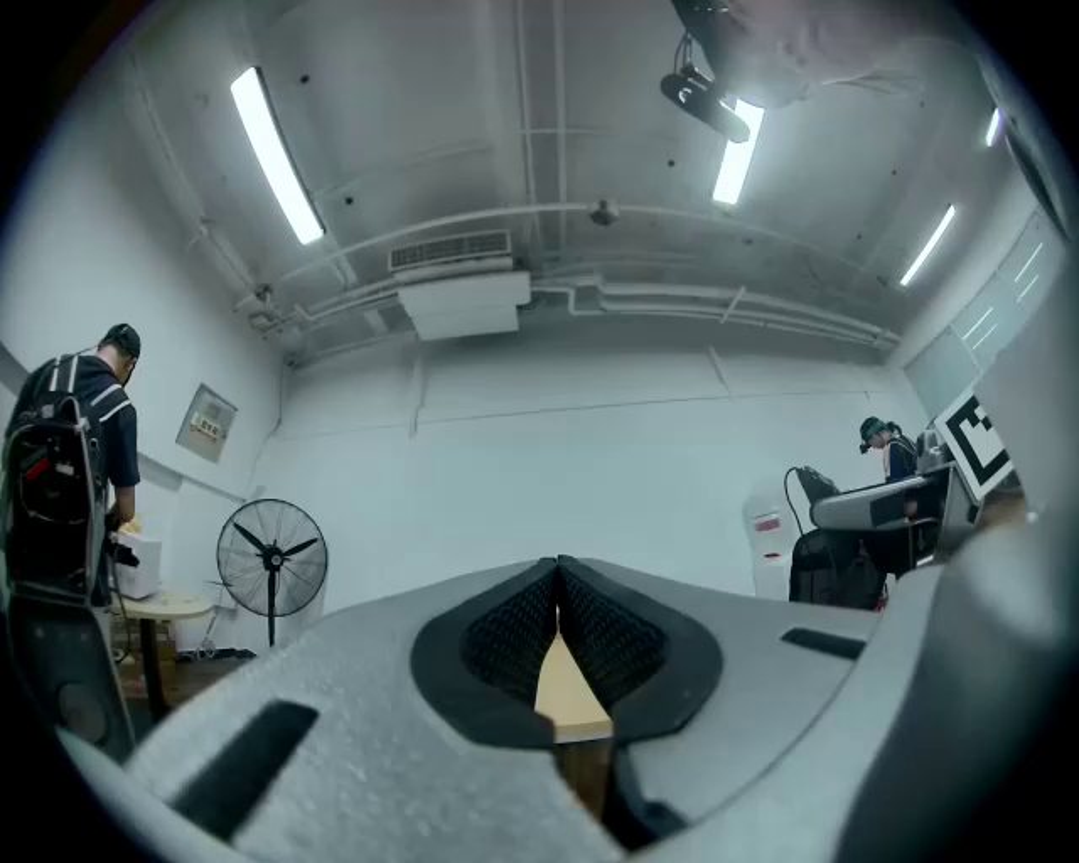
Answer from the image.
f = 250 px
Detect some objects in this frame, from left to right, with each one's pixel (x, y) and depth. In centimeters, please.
1. white air conditioner: [483, 304], 175.5 cm
2. white air conditioner: [494, 243], 142.8 cm

